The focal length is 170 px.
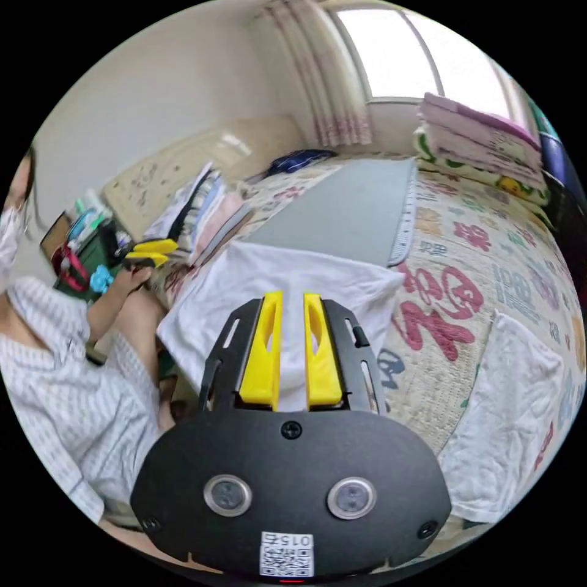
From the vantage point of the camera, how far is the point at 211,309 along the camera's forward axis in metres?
0.433

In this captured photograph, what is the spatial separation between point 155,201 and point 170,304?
1.066 meters

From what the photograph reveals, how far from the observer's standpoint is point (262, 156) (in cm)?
145.0

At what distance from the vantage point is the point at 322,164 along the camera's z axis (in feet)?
4.309

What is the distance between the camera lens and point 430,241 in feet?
1.272

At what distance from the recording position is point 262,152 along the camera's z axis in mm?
1433

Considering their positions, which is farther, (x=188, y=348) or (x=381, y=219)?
(x=381, y=219)

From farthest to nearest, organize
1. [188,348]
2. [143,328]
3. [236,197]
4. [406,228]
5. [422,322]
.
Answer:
[236,197]
[143,328]
[406,228]
[188,348]
[422,322]

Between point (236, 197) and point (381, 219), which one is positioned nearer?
point (381, 219)

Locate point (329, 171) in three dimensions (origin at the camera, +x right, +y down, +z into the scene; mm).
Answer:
(278, -913, 1033)

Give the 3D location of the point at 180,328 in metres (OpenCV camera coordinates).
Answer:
(-0.313, 0.084, 0.424)

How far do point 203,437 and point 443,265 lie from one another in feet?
1.684

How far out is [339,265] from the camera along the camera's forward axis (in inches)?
15.66

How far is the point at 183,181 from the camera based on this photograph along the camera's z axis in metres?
1.060

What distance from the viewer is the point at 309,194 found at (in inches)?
30.31

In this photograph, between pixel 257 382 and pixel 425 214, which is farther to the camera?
pixel 425 214

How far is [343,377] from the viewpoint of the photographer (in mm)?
65

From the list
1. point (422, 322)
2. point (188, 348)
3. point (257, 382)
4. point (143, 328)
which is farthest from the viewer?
point (143, 328)

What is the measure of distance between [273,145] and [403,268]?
202.9cm

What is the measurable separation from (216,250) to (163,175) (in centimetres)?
106.1

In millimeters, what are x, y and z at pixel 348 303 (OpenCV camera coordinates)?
(113, 10, 327)

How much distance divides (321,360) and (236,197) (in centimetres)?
89.2

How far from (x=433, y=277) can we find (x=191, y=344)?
1.971ft
